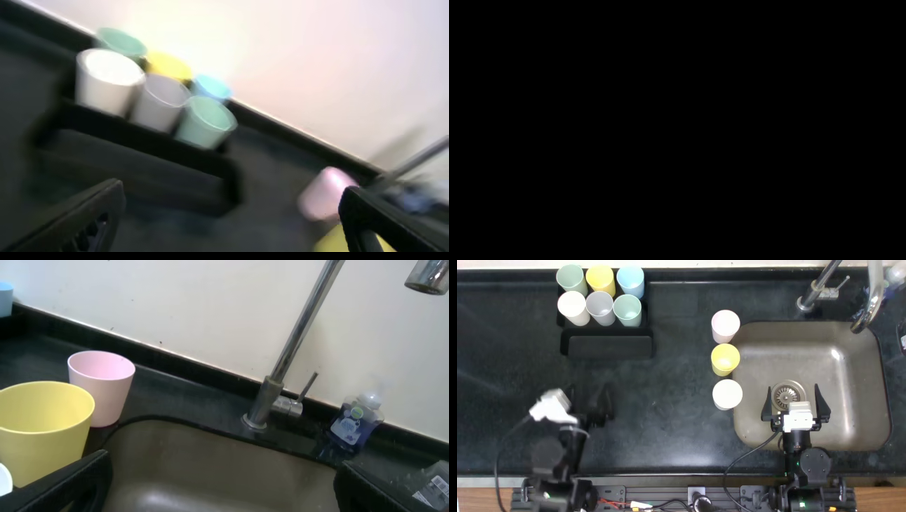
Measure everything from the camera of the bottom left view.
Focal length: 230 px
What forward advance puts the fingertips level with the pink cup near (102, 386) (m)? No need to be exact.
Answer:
Still 0.17 metres.
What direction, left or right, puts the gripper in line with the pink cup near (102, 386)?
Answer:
Confirmed: left.
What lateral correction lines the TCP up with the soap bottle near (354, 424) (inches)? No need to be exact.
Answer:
About 10 inches to the right.
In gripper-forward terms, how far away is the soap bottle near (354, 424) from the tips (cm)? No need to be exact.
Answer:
That'd be 29 centimetres.
